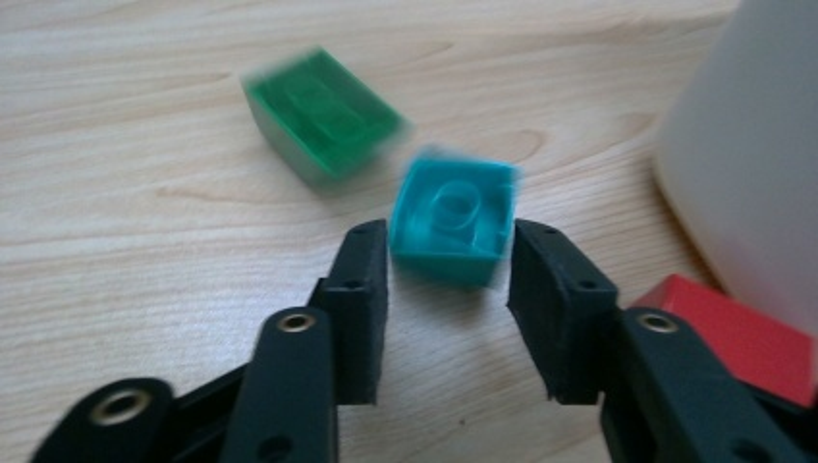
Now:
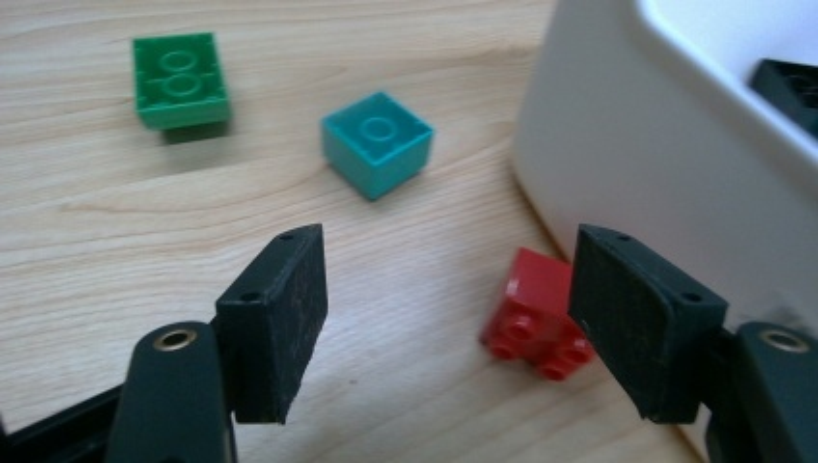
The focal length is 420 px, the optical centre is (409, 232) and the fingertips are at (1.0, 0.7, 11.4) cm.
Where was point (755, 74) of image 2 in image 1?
out of view
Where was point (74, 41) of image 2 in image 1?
[175, 12]
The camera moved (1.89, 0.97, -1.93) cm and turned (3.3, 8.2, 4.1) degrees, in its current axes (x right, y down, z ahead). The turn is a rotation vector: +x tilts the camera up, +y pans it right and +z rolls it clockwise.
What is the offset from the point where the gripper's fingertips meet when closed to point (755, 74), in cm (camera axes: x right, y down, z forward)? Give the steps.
Match in image 1: out of view, so can't triangulate
Depth by eye ≈ 22.1 cm
Right of the camera ≈ 18.4 cm
Down from the camera ≈ -8.4 cm
From the fingertips = (right, down, depth) - fingertips = (18.4, -8.4, 22.1) - (1.0, 0.7, 11.4) = (17.4, -9.1, 10.7) cm
Between the fingers? no
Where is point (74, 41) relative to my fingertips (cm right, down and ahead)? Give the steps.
Match in image 1: (175, 12)
Lens distortion: small
Without the rotation = (175, 12) rotated by (-3.3, -8.2, -4.1) degrees = (81, 43)
Disparity in x = 81 - 74 = 7 px, too small to triangulate
Depth by eye ≈ 20.2 cm
Right of the camera ≈ -16.3 cm
Down from the camera ≈ -9.3 cm
From the fingertips = (right, down, depth) - fingertips = (-16.3, -9.3, 20.2) - (1.0, 0.7, 11.4) = (-17.3, -10.0, 8.8) cm
Between the fingers? no
